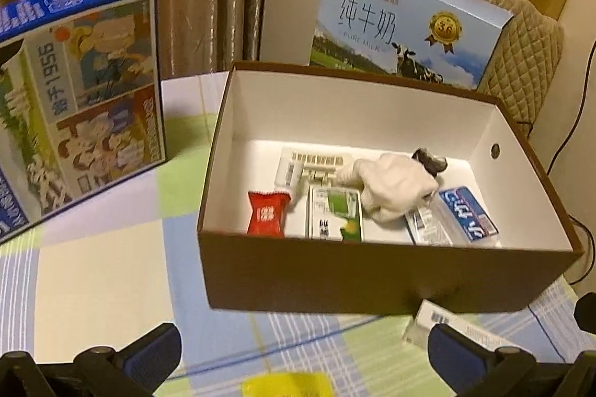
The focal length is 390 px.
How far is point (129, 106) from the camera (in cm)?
35.8
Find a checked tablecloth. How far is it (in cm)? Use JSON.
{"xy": [95, 278], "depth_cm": 34.7}
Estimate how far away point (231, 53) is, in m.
1.354
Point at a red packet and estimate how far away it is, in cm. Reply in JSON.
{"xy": [266, 213], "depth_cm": 39.4}
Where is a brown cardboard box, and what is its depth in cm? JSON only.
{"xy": [367, 285], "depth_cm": 31.9}
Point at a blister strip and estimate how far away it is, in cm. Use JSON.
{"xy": [312, 163], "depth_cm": 43.7}
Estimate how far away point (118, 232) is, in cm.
38.3
